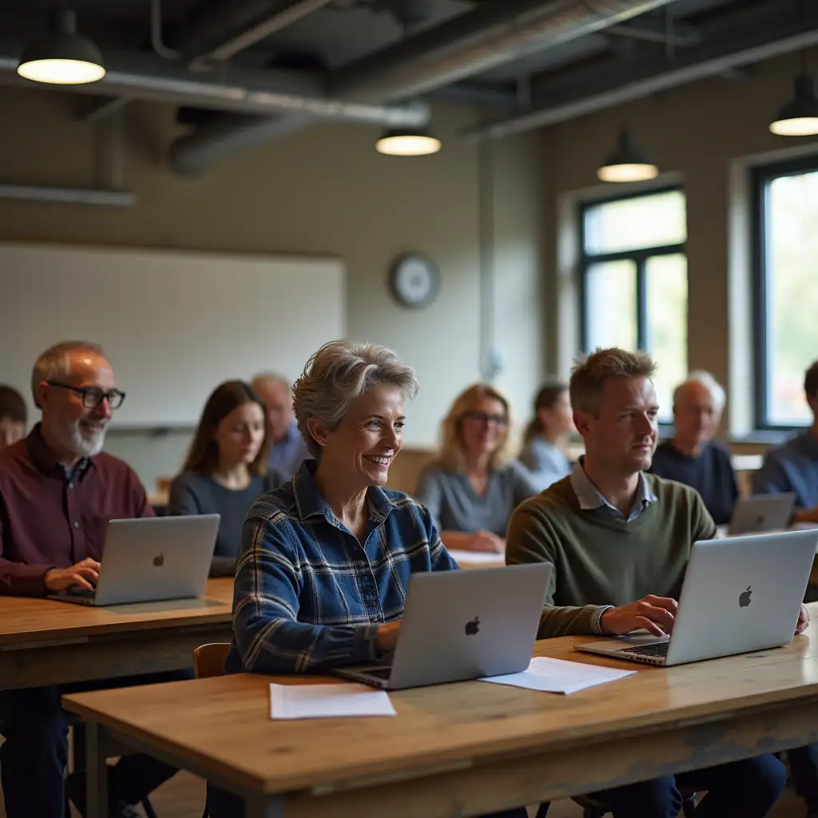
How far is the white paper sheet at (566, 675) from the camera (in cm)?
207.2
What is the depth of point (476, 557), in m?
3.98
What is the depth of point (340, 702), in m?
1.87
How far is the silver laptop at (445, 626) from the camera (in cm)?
197.5
